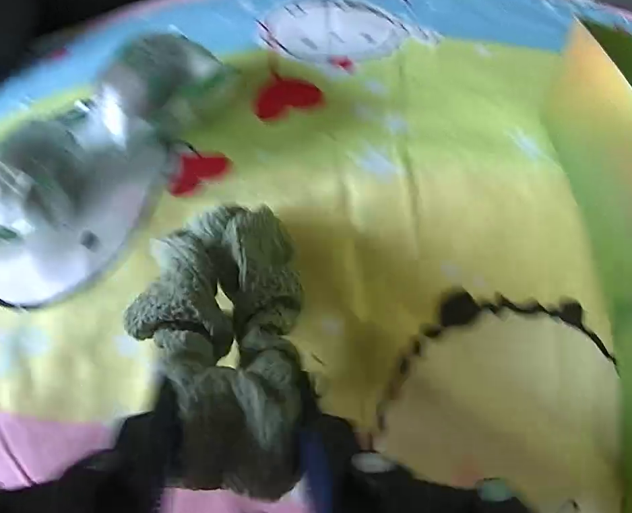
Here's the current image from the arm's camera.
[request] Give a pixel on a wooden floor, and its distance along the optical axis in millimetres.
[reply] I'd need a view that shows the wooden floor, and this one doesn't.
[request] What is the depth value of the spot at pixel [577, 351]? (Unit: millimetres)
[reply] Roughly 139mm.
